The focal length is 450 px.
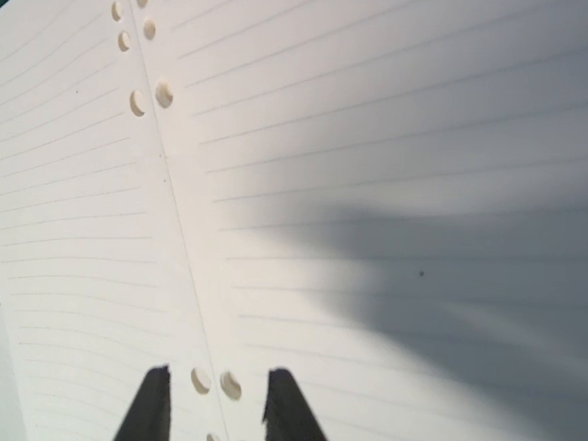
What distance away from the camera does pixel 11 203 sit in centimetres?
20.7

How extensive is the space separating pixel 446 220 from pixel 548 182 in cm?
1.9

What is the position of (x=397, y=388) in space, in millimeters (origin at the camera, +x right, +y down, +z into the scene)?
(23, 36, 121)

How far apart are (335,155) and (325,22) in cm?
2.9

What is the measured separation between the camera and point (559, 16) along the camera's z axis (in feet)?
0.272

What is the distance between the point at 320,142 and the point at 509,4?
4.5 cm

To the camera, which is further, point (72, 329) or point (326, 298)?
point (72, 329)

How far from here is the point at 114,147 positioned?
0.152 metres

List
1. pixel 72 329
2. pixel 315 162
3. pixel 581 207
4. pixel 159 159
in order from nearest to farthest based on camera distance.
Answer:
pixel 581 207 → pixel 315 162 → pixel 159 159 → pixel 72 329

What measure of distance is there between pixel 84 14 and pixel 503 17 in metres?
0.129

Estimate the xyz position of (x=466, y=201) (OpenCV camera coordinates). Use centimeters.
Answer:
(3.4, -0.5, 10.0)

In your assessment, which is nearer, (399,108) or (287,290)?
(399,108)

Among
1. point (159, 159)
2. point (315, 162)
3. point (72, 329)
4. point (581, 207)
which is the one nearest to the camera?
point (581, 207)

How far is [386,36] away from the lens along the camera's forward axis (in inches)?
3.81

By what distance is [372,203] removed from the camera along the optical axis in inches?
4.32

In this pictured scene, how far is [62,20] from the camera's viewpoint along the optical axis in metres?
0.150

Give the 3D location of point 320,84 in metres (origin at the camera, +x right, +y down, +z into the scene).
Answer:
(0.006, -0.031, 0.107)

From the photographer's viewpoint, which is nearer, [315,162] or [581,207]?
[581,207]

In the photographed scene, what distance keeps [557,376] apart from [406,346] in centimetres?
2.8

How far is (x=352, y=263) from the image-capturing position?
0.117 metres

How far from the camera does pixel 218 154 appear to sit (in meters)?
0.129

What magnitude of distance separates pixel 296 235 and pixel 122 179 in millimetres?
72

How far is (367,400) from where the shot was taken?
0.127 m
